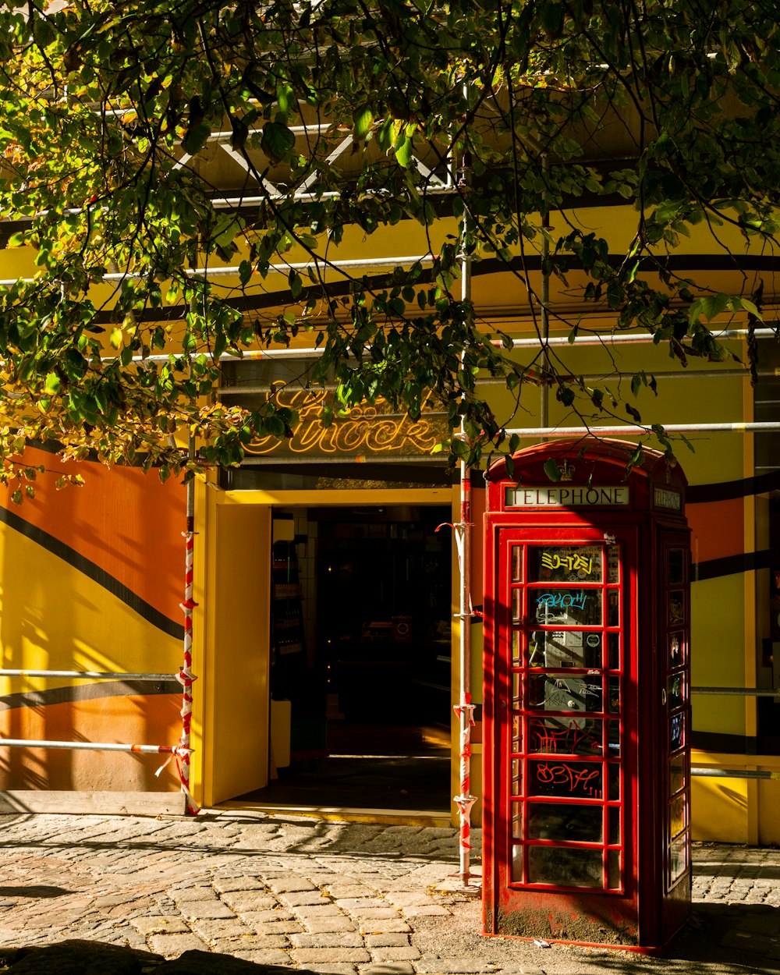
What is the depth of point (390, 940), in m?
6.25
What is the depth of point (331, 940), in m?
6.26
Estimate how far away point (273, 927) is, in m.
6.43
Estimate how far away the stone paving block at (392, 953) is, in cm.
603.5
